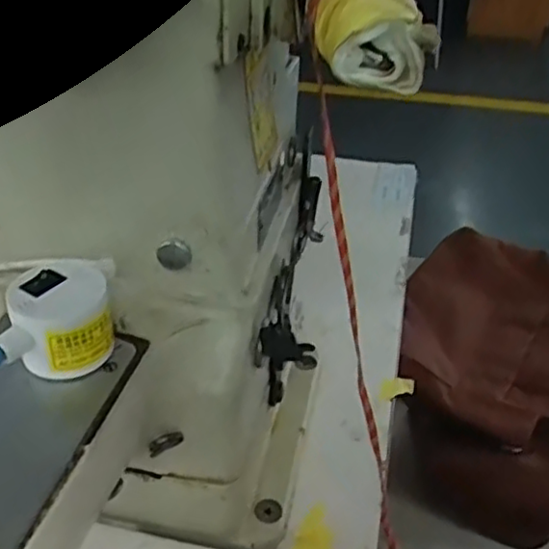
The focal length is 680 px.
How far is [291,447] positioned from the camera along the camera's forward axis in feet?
1.379

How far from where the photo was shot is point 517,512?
0.595m

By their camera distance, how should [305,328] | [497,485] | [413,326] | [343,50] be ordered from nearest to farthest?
[343,50]
[305,328]
[497,485]
[413,326]

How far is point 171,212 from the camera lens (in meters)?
0.285

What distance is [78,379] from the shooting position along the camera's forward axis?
0.851 feet

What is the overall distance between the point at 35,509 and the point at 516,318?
61.3cm

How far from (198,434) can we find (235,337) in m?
0.055

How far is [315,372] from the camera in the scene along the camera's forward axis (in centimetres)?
47.4

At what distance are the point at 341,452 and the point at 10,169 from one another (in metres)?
0.262

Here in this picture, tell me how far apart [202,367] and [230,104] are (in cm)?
11.3

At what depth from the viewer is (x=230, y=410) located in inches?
12.37

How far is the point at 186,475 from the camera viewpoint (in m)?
0.338

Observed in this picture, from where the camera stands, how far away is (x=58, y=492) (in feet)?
0.744

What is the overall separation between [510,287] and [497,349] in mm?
95

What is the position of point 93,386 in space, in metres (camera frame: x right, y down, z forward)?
(-0.068, 0.043, 0.258)

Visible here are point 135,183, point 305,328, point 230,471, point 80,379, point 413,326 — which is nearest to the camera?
point 80,379

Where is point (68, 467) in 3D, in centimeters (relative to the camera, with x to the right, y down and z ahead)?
(-7.0, 6.6, 23.3)

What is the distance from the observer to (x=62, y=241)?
0.988 ft

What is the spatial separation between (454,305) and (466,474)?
0.200m

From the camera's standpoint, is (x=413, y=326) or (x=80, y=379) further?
(x=413, y=326)

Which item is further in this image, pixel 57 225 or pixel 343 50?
pixel 57 225

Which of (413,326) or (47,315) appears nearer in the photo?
(47,315)

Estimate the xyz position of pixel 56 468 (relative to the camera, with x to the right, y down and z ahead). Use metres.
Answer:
(-0.074, 0.066, 0.230)
